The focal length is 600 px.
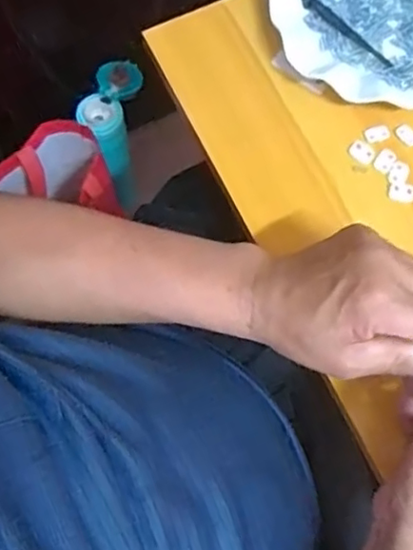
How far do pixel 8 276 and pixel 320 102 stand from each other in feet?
0.933

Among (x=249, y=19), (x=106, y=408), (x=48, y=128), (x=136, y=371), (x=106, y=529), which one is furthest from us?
(x=48, y=128)

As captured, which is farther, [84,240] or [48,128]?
[48,128]

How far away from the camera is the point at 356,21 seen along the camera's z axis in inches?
20.80

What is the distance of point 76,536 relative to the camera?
25.9cm

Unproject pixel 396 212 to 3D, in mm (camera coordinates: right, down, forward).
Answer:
(144, -45, 475)

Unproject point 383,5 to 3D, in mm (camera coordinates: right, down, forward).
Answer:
(144, -214, 538)

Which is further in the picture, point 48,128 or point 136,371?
point 48,128

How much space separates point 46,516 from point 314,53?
0.412 m

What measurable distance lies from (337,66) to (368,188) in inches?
3.84

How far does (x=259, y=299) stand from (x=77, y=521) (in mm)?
173

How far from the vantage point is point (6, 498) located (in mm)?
242

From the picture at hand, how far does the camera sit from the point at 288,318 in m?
0.360

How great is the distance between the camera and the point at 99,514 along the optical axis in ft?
0.905

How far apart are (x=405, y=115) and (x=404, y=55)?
5.3 cm

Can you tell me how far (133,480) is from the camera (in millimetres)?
297

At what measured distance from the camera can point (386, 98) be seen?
1.626 ft

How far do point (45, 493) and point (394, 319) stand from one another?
0.209 m

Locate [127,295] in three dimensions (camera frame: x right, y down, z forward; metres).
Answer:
(-0.051, 0.015, 0.390)

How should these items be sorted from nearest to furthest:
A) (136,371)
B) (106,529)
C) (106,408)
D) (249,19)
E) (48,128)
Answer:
(106,529)
(106,408)
(136,371)
(249,19)
(48,128)

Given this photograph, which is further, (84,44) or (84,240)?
(84,44)

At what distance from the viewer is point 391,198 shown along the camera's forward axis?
0.479 m

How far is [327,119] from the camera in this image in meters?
0.505
